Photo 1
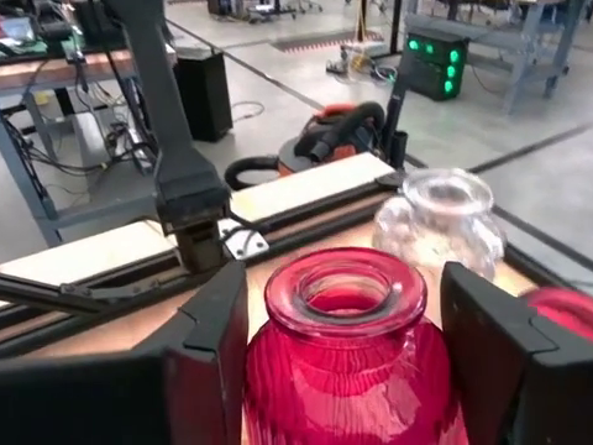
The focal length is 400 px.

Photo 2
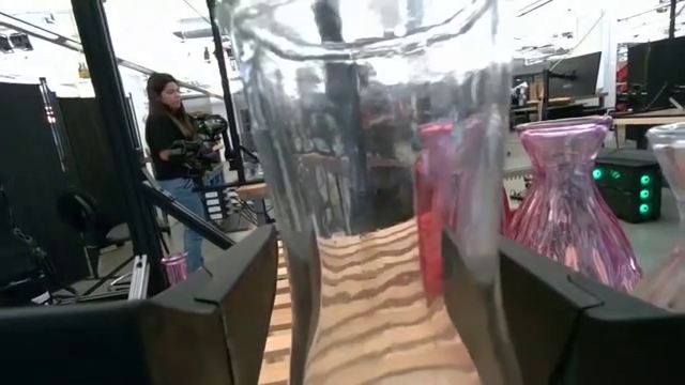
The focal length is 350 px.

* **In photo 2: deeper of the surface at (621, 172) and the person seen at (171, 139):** surface at (621, 172)
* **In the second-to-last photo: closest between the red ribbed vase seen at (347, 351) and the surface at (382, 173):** red ribbed vase seen at (347, 351)
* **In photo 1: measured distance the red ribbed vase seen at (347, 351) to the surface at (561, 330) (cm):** 3.7
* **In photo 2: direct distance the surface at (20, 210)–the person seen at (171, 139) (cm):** 134.8
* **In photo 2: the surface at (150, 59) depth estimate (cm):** 371.0
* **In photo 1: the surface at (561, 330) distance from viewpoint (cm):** 6.6
